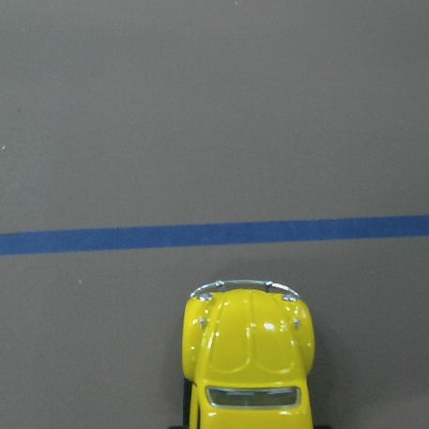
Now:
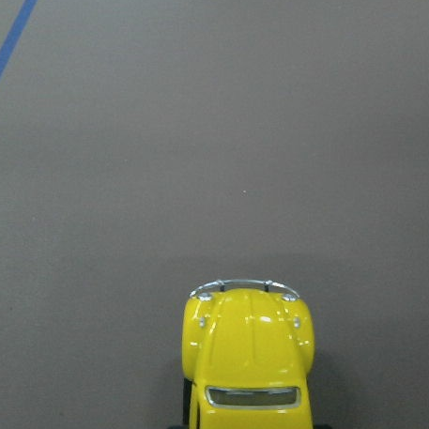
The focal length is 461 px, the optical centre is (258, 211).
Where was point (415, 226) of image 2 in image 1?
[399, 36]
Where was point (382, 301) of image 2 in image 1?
[370, 99]
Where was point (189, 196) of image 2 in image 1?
[182, 9]
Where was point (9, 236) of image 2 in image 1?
[4, 48]
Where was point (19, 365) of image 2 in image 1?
[39, 160]
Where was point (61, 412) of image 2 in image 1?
[88, 195]
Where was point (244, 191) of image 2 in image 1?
[237, 5]
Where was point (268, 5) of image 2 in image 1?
out of view
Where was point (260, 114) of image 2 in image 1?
out of view
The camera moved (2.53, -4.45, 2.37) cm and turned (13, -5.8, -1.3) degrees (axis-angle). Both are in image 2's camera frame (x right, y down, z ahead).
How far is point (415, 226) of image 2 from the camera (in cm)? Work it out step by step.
Same point in image 1: (399, 36)
Lens distortion: small
Without the rotation = (399, 36) rotated by (-13, 5.8, 1.3) degrees = (445, 148)
Parallax in y = 148 - 226 = -78 px
Pixels from centre = 148 - 211 = -63 px
Depth = (focal length * move down - pixels from centre * move ahead) / parallax = (461 * (-4.45) - (-63) * 2.37) / (-78) = (-2051.45 - (-149.31)) / (-78) = -1902.14 / (-78) = 24.4 cm
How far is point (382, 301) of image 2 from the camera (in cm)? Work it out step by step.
Same point in image 1: (370, 99)
Lens distortion: small
Without the rotation = (370, 99) rotated by (-13, 5.8, 1.3) degrees = (418, 207)
Parallax in y = 207 - 301 = -94 px
Pixels from centre = 207 - 211 = -4 px
Depth = (focal length * move down - pixels from centre * move ahead) / parallax = (461 * (-4.45) - (-4) * 2.37) / (-94) = (-2051.45 - (-9.48)) / (-94) = -2041.97 / (-94) = 21.7 cm
